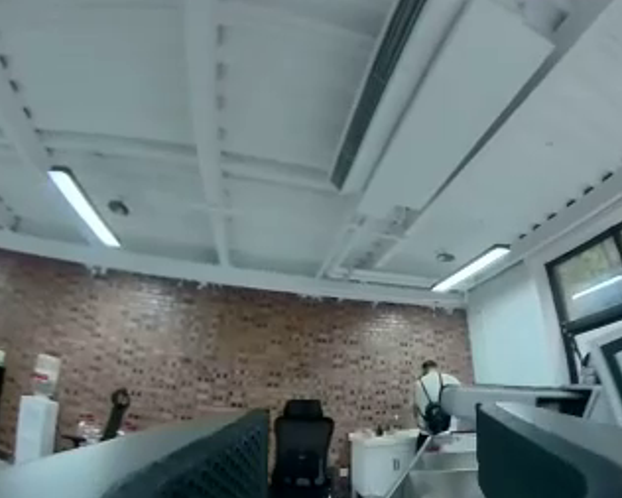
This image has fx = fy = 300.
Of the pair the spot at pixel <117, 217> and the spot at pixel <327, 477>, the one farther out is the spot at pixel <117, 217>.
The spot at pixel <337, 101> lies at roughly 1.84 m from the camera.
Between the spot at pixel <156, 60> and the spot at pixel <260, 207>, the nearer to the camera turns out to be the spot at pixel <156, 60>.
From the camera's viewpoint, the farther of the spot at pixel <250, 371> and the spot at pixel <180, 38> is the spot at pixel <250, 371>.
